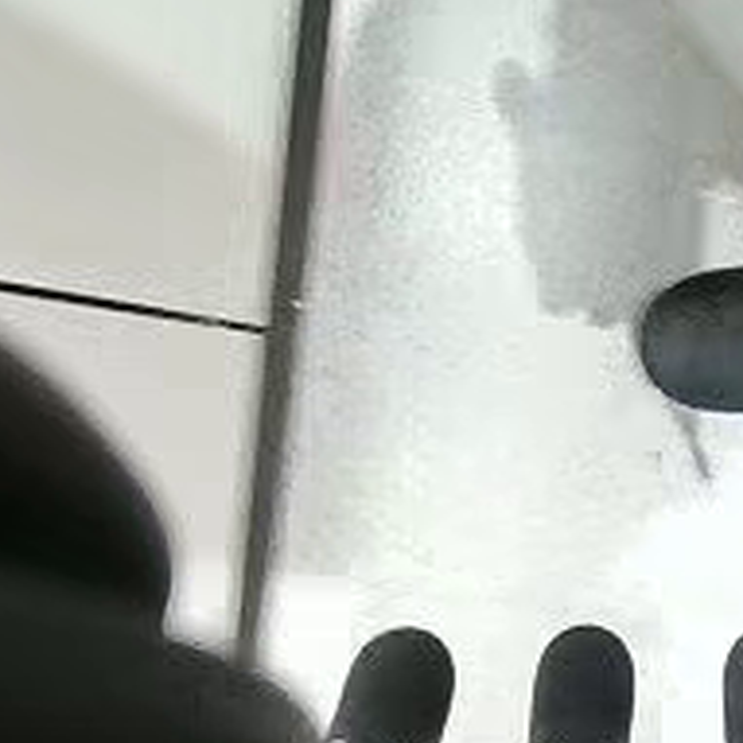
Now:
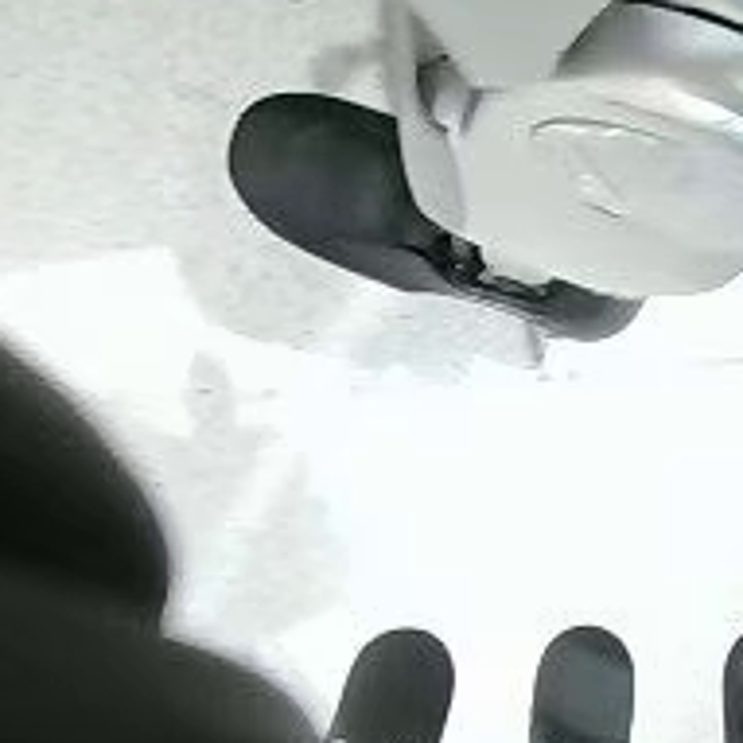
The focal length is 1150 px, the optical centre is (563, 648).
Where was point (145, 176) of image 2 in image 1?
[573, 396]
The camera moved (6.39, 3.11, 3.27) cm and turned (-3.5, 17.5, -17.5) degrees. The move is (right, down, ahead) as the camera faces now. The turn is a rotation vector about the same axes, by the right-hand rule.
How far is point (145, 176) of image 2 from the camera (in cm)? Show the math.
Match in image 1: (573, 396)
Lens distortion: small
With the camera's turn undone = (573, 396) rotated by (3.5, -17.5, 17.5) degrees = (307, 272)
Parallax in x = 307 - 145 = 162 px
Pixels from centre = 307 - 563 = -256 px
Depth = (focal length * move right - pixels from centre * move ahead) / parallax = (1150 * 6.39 - (-256) * 3.27) / 162 = (7348.5 - (-837.12)) / 162 = 8185.62 / 162 = 50.5 cm
